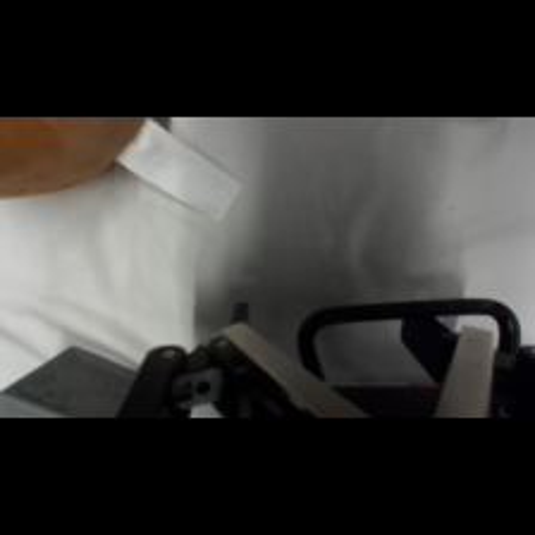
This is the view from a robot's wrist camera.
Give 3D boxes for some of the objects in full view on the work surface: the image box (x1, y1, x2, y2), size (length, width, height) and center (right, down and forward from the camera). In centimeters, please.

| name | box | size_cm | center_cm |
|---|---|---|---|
| white rectangular block | [117, 119, 241, 220] | [5.4, 2.6, 2.4] | [-4.3, -4.9, 15.4] |

